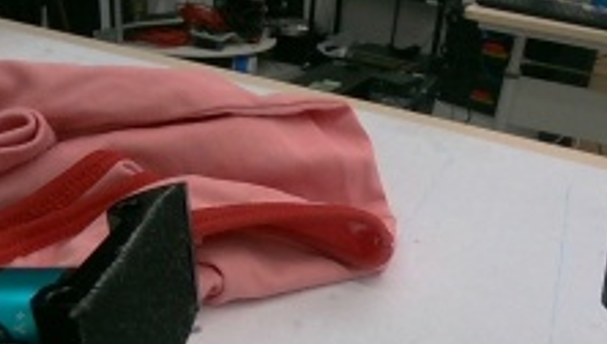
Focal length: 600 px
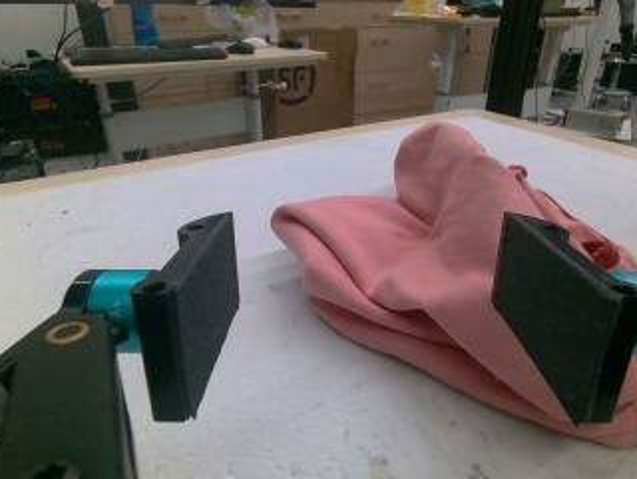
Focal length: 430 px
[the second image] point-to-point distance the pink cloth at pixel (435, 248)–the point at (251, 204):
0.159 m
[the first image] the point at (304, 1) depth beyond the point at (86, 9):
1.129 m
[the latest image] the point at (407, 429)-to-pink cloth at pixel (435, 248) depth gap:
0.046 m
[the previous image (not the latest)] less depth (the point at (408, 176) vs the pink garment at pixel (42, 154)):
the pink garment at pixel (42, 154)
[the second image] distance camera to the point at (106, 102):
1.559 m
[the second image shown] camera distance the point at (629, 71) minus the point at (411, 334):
3.439 m
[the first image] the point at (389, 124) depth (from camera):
0.419 m
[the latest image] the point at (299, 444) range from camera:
0.146 m
